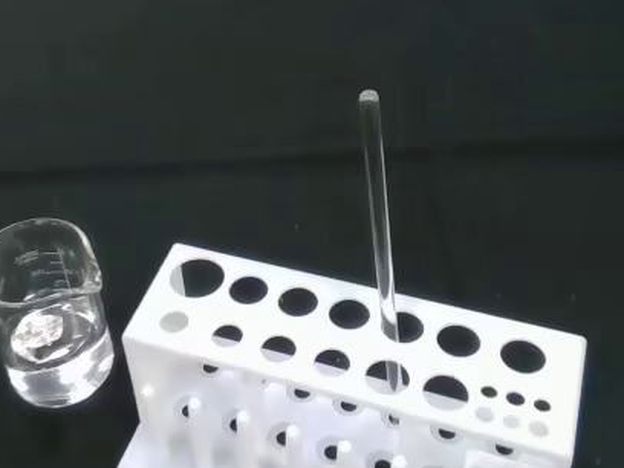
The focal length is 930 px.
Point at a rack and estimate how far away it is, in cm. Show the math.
Location: (358, 393)
Edges: (125, 359), (571, 462)
Span in the image = √((571 - 125)² + (462 - 359)²) = 458 px
Actual span ≈ 22.7 cm
Distance = focal length · actual span / span in the image = 930 · 22.7 / 458 = 46.1 cm
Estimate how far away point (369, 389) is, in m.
0.457
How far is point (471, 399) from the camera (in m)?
0.450
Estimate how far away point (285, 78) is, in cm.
80.3
